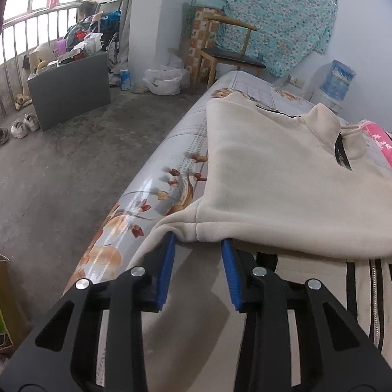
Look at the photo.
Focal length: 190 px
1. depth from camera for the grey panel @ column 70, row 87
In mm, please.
The depth is 816 mm.
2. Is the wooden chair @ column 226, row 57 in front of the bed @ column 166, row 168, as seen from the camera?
No
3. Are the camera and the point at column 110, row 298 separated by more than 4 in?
No
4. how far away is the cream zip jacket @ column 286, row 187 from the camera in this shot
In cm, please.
It's about 16.9 cm away.
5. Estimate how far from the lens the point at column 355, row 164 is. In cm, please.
Its depth is about 25.2 cm.
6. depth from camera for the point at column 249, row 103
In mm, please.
Maybe 242 mm.
